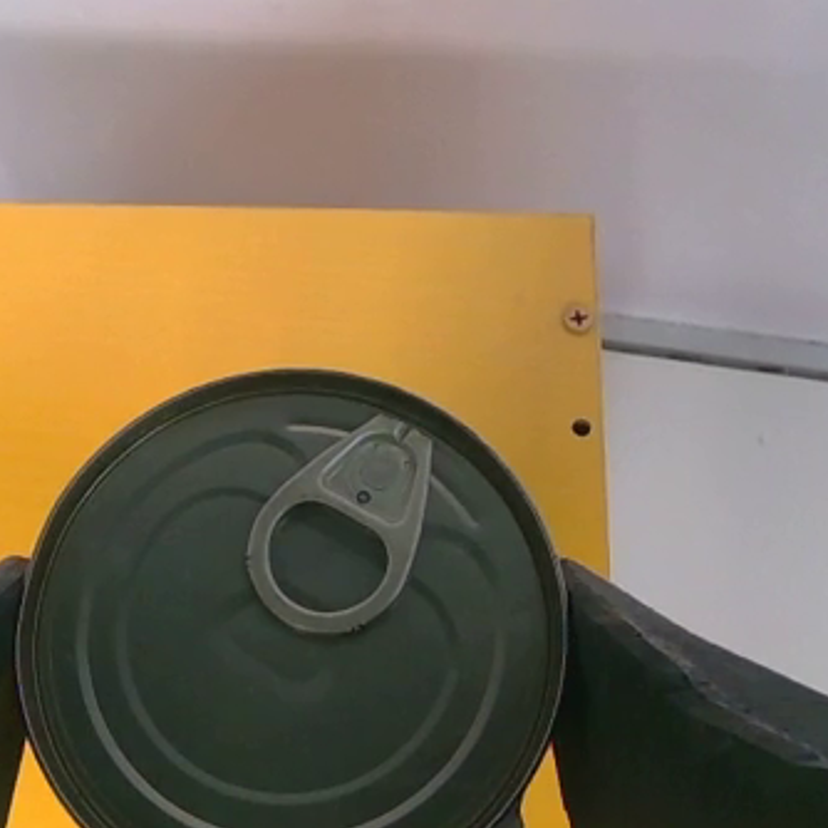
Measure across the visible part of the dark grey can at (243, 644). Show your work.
Real size ≈ 7.2 cm
Opposite edges: (21, 644), (563, 644)
Size in pixels = 563 - 21 = 542 px
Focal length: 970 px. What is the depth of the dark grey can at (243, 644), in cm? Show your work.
Distance = focal length · real size / size in pixels = 970 · 7.2 / 542 = 12.9 cm
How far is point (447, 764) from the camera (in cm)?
12.3
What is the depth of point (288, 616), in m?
0.13
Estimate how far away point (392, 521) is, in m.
0.13
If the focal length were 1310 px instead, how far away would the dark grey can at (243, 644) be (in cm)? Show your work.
Distance = focal length · real size / size in pixels = 1310 · 7.2 / 542 = 17.4 cm
